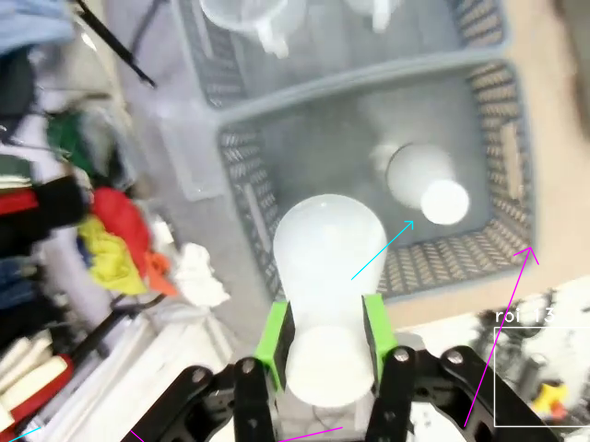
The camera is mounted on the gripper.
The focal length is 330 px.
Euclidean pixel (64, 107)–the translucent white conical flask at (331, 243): 169 centimeters.
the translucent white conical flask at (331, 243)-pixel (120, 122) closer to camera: The translucent white conical flask at (331, 243).
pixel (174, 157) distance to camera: 138 centimeters.
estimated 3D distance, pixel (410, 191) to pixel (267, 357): 28 centimeters.
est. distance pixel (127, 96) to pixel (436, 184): 151 centimeters.
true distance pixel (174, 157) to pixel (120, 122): 32 centimeters.
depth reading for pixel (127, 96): 134 centimeters.
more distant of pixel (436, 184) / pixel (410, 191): Pixel (410, 191).
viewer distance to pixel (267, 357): 11 centimeters.
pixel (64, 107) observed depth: 128 centimeters.
